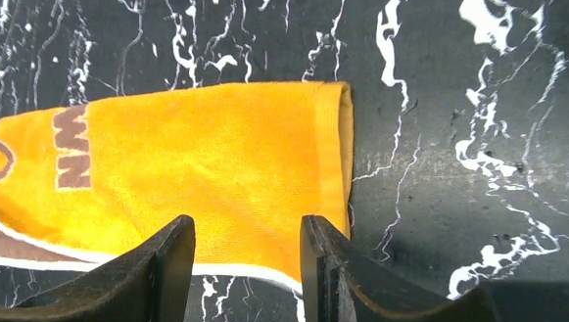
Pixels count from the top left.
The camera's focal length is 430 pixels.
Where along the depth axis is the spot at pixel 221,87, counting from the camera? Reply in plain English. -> Around 28.4cm.
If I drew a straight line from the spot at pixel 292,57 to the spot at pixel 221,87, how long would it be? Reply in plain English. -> Roughly 5.1cm in a straight line.
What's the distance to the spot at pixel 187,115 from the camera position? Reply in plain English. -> Around 29.0cm.
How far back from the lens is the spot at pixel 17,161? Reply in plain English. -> 33.9cm from the camera.
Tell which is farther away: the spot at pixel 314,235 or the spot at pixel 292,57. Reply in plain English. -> The spot at pixel 292,57, I'd say.
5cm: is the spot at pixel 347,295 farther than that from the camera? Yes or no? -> Yes.
